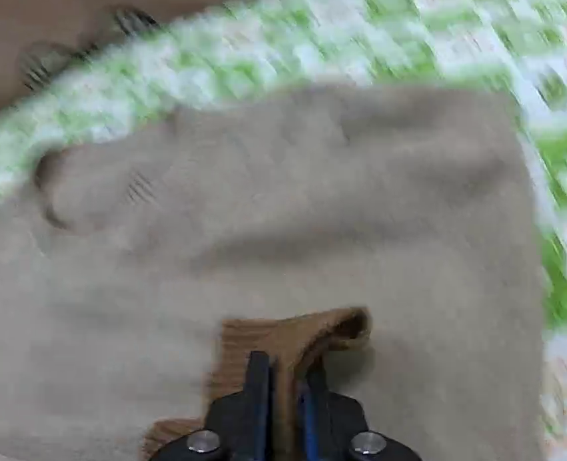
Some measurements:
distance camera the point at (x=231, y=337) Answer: ~16.3 centimetres
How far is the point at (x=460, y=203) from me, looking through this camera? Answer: ~15.3 centimetres
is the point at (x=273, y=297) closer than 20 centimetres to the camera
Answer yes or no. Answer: yes
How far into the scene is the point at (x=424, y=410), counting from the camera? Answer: ~11.5 centimetres
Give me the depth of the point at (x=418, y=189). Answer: ~16.5 centimetres
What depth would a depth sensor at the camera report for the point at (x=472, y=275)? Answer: ~13.5 centimetres
